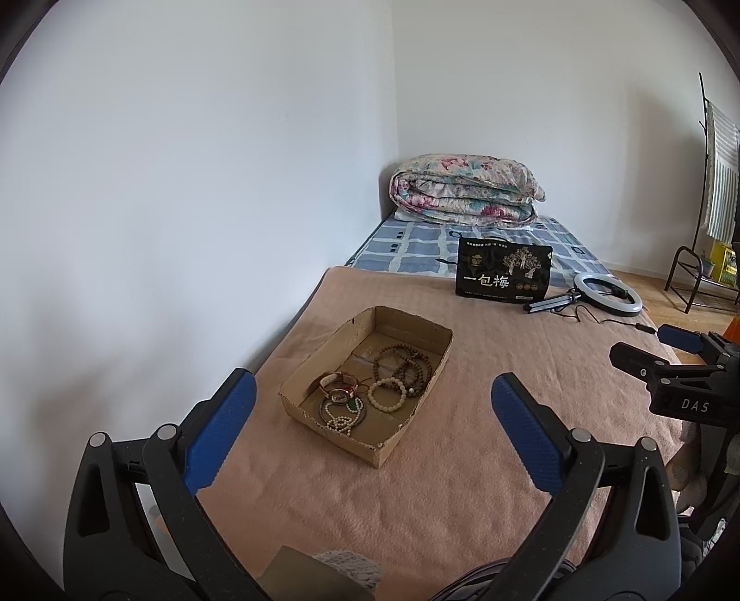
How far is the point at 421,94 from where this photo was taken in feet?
4.64

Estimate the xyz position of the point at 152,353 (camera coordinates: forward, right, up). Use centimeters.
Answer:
(27.6, -27.6, -8.0)

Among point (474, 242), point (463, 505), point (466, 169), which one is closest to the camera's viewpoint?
point (463, 505)

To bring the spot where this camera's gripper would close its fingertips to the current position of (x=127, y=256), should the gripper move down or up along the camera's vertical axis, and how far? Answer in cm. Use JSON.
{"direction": "up", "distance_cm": 7.4}

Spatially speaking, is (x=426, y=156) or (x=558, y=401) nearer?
(x=558, y=401)

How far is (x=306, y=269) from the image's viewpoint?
68.1 centimetres

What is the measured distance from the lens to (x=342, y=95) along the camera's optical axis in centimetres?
73.3

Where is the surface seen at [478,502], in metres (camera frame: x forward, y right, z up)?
(0.260, 0.133, -0.260)

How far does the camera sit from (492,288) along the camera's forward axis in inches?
25.54

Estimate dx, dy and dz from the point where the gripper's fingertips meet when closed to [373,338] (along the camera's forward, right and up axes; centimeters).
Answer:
(41.3, 0.5, -5.6)

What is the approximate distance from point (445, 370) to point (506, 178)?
101.6 centimetres

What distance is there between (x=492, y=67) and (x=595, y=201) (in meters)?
1.09

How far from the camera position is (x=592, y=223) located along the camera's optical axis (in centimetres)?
147.4

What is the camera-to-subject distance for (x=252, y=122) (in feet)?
1.32

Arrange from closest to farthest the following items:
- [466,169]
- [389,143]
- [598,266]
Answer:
[598,266], [466,169], [389,143]

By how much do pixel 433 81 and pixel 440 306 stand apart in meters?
1.50

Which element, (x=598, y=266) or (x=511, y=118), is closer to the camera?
(x=598, y=266)

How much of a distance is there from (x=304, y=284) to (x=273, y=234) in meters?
0.18

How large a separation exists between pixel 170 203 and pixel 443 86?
1701 mm

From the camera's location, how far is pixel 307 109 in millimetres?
564

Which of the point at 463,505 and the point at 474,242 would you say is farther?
the point at 474,242

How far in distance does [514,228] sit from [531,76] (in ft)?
3.46

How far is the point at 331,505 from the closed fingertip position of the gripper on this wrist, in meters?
0.27

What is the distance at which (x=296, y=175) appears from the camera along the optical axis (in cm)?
57.7

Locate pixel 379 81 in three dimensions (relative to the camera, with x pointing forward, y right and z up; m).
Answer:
(1.082, 0.040, 0.986)

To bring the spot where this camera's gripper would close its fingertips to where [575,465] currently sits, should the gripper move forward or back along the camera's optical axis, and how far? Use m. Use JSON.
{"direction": "back", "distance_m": 0.079}

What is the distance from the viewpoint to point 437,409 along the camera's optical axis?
15.74 inches
